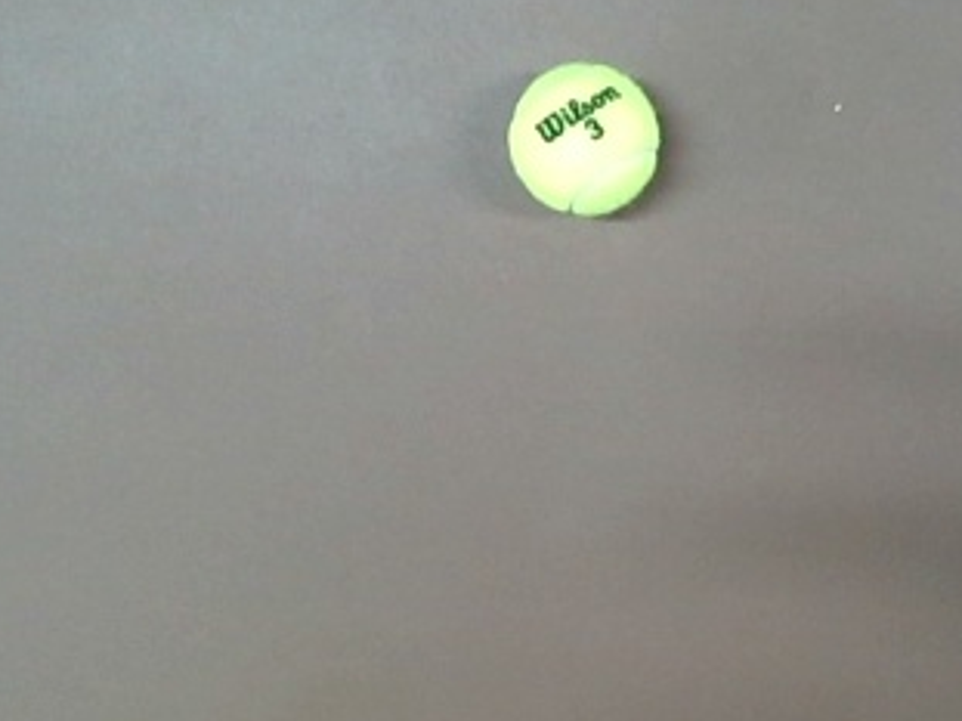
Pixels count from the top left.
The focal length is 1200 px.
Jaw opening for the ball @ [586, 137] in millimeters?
66 millimetres
